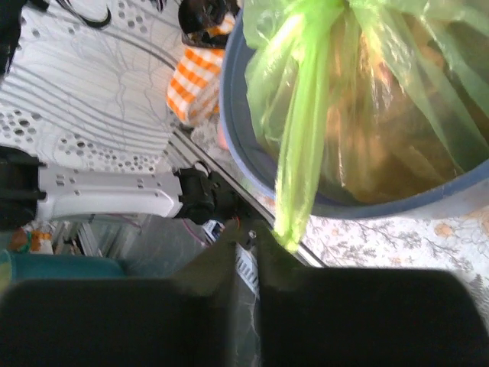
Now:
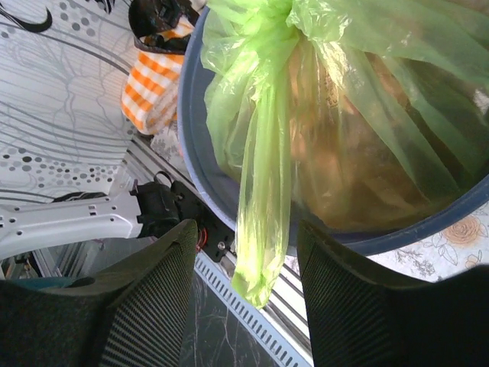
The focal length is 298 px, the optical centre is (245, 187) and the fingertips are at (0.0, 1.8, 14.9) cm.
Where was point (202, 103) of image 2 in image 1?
[242, 82]
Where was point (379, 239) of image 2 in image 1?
[404, 200]
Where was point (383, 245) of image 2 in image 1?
[408, 205]
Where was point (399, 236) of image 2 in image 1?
[425, 195]
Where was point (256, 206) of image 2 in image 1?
[290, 169]
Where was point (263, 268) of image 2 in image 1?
[291, 224]
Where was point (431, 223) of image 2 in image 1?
[459, 180]
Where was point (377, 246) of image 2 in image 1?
[403, 207]
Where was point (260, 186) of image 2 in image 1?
[295, 152]
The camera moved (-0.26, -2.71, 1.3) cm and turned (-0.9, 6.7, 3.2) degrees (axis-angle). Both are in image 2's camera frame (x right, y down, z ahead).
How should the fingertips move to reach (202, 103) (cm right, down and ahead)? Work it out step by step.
Same point in image 1: (242, 82)
Lens distortion: small
With the camera's turn undone = (242, 82) rotated by (0.9, -6.7, -3.2) degrees = (201, 77)
Shift in y = 77 − 103 = -26 px
Pixels from centre = 77 − 187 = -110 px
Depth = (focal length × move down − pixels from centre × move ahead) ÷ shift = (298 × (-2.71) − (-110) × 1.3) ÷ (-26) = (-807.58 − (-143)) ÷ (-26) = -664.58 ÷ (-26) = 25.6 cm
Right of the camera = (x − centre x) × depth ÷ focal length = (202 − 245) × 25.6 ÷ 298 = -3.7 cm
Down from the camera = (y − centre y) × depth ÷ focal length = (103 − 187) × 25.6 ÷ 298 = -7.2 cm
Offset = (right, down, depth) − fingertips = (-3.7, -7.2, 25.6) − (0.0, 1.8, 14.9) = (-3.7, -9.0, 10.7) cm
Is that point where the fingertips would close? no
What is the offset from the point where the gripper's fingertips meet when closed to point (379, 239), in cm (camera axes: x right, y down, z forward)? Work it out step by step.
Same point in image 1: (404, 200)
Lens distortion: small
With the camera's turn undone = (404, 200) rotated by (0.9, -6.7, -3.2) degrees = (362, 187)
Shift in y = 187 − 239 = -52 px
Pixels from centre = 187 − 187 = 0 px
Depth = (focal length × move down − pixels from centre × move ahead) ÷ shift = (298 × (-2.71) − 0 × 1.3) ÷ (-52) = (-807.58 − 0) ÷ (-52) = -807.58 ÷ (-52) = 15.5 cm
Right of the camera = (x − centre x) × depth ÷ focal length = (379 − 245) × 15.5 ÷ 298 = 7.0 cm
Down from the camera = (y − centre y) × depth ÷ focal length = (239 − 187) × 15.5 ÷ 298 = 2.7 cm
Offset = (right, down, depth) − fingertips = (7.0, 2.7, 15.5) − (0.0, 1.8, 14.9) = (7.0, 0.9, 0.6) cm
Is that point where the fingertips would close? no
